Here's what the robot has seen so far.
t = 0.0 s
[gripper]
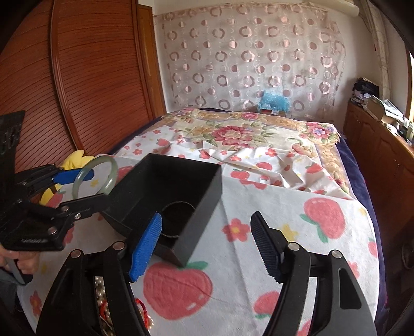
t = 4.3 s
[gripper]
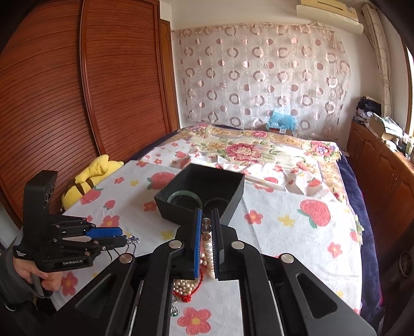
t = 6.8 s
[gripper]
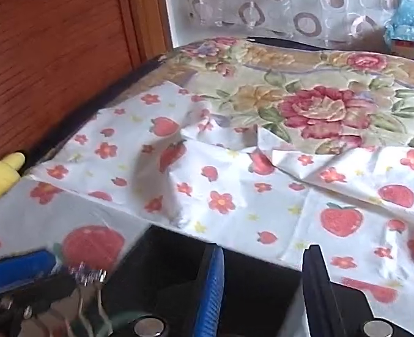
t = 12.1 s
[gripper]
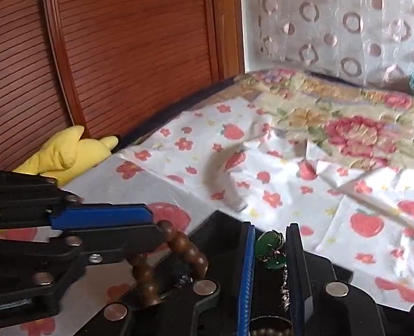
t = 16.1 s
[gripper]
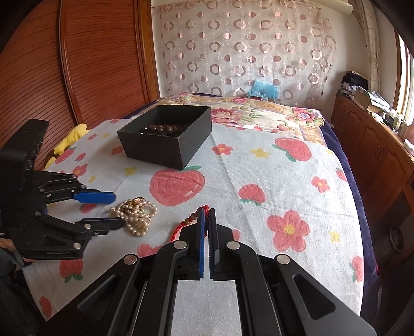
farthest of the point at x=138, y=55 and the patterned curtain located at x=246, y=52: the patterned curtain located at x=246, y=52
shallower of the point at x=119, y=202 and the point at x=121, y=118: the point at x=119, y=202
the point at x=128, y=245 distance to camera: 15.2 centimetres
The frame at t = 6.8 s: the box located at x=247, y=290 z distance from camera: 26.3 centimetres
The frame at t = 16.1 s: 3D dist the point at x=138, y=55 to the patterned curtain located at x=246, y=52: 125.4 centimetres
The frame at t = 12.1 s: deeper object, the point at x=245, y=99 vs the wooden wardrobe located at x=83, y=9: the point at x=245, y=99
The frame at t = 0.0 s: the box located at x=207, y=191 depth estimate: 17.3 centimetres
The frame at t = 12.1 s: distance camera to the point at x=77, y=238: 12.6 centimetres
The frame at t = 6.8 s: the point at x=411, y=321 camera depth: 23.5 centimetres
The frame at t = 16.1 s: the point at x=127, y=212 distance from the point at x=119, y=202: 3.8 centimetres
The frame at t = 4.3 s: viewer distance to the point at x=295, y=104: 161.6 centimetres
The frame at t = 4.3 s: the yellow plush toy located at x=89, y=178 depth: 59.2 centimetres
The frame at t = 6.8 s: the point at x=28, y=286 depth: 18.3 centimetres
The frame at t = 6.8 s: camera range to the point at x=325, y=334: 7.9 centimetres
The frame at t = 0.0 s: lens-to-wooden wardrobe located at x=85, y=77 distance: 60.4 centimetres
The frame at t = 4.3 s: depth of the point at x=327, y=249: 19.4 centimetres
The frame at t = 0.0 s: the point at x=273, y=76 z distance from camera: 148.1 centimetres
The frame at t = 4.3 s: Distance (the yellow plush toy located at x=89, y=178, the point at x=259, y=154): 104.0 centimetres
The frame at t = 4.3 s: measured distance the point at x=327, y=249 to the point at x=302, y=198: 13.7 centimetres
